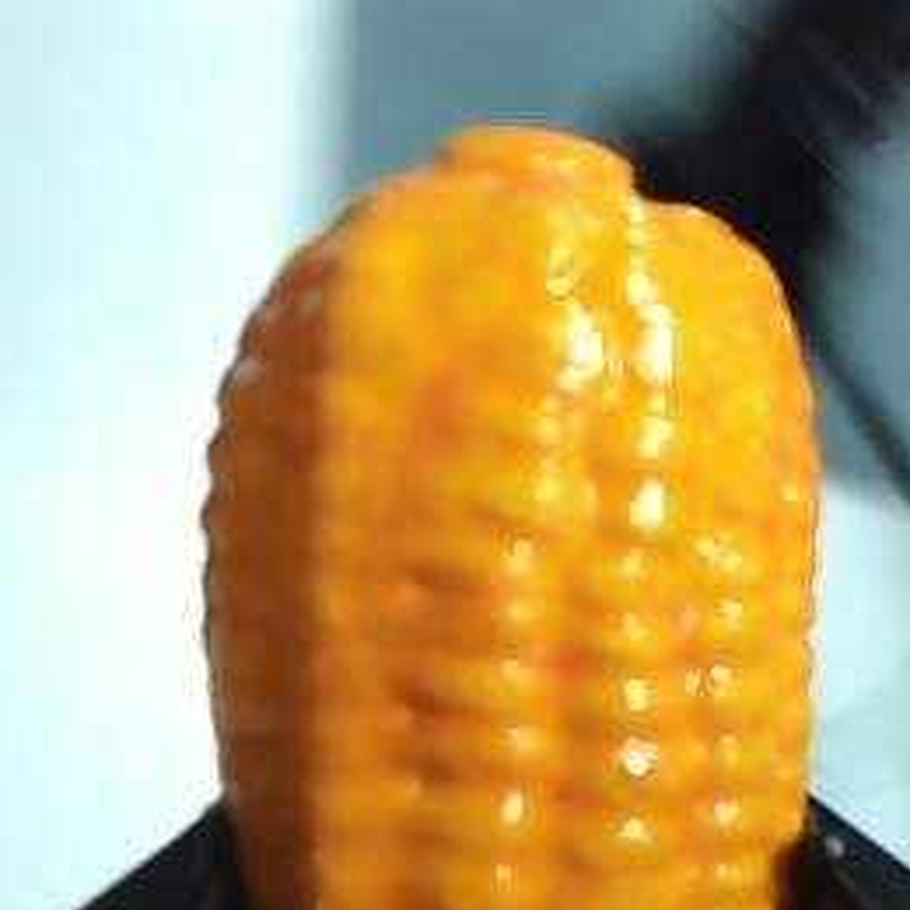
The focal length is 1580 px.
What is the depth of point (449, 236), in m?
0.106
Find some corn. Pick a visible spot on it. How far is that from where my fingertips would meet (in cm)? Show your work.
Where the fingertips would meet: pixel (515, 851), depth ≈ 13.3 cm
Corn: pixel (516, 736), depth ≈ 10.4 cm
Forward = object depth - fingertip depth = 10.4 - 13.3 = -2.9 cm
Right of the fingertips ≈ 0.0 cm
Down from the fingertips ≈ -1.3 cm
Straight-line distance = √(forward² + right² + down²) = √((-2.9)² + 0.0² + (-1.3)²) = 3.2 cm
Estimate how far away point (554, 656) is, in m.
0.104
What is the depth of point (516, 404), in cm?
10.3
